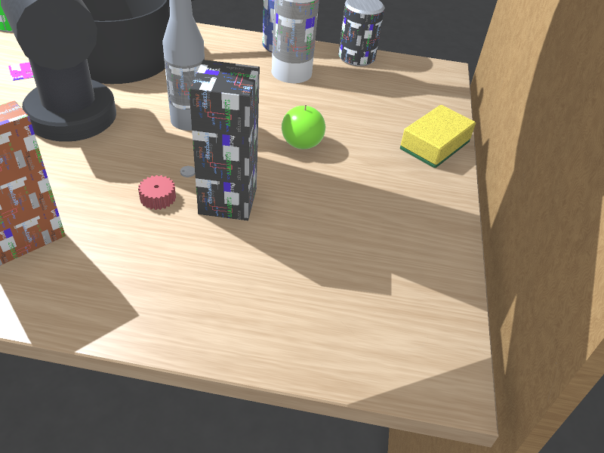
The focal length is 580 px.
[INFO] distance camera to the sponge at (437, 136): 899mm
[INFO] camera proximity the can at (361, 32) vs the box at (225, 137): the box
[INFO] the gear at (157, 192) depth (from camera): 787mm
